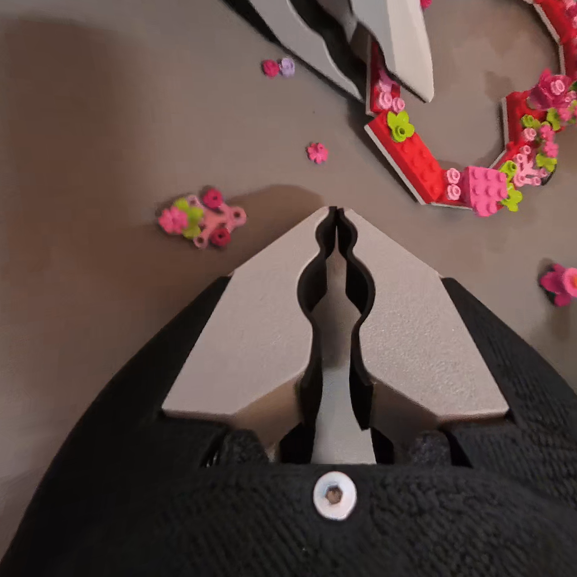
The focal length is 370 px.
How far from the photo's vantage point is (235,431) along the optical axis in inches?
2.70

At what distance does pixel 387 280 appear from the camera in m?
0.09

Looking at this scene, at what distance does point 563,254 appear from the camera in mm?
192

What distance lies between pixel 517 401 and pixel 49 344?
14.5cm

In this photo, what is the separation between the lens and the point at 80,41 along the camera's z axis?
150 mm

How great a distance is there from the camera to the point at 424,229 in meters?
0.18

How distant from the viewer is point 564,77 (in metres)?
0.16

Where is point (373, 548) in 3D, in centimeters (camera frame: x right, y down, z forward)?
(1.1, 3.1, 4.9)

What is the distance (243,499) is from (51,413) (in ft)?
0.37

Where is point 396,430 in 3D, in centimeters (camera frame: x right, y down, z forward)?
(2.2, 2.7, 7.4)

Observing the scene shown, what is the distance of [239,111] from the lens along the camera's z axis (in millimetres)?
161

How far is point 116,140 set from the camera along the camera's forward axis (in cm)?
15.1

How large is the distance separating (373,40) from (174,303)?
0.15 m

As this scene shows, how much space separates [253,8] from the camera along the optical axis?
0.15 metres

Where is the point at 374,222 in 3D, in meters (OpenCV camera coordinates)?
(0.043, -0.033, 0.171)
